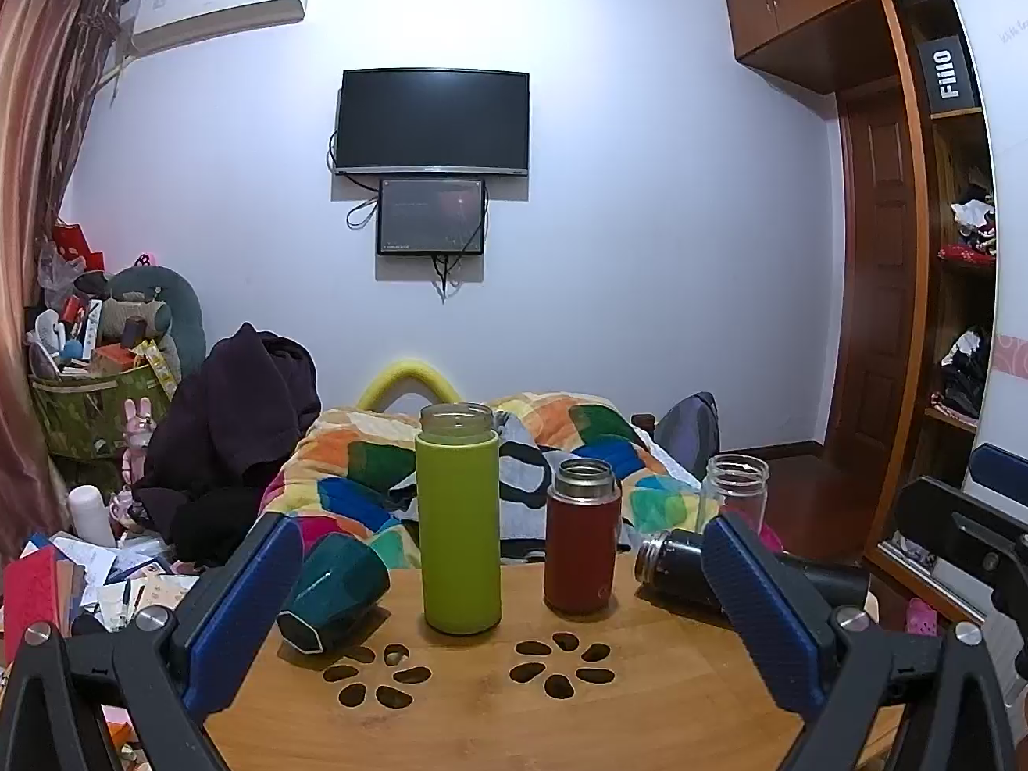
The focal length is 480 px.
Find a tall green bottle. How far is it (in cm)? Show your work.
Location: (457, 444)
Edge pixels: (420, 519), (498, 518)
Apparent size = sqrt((498 - 420)^2 + (519 - 518)^2) = 78 px
Actual size ≈ 5.8 cm
Depth = focal length * actual size / apparent size = 480 * 5.8 / 78 = 35.7 cm
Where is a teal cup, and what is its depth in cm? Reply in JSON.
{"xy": [344, 578], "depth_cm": 32.8}
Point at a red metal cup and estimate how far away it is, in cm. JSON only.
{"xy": [583, 501], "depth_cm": 36.2}
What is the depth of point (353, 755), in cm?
21.3
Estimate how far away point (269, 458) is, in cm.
89.5
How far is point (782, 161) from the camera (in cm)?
195.5
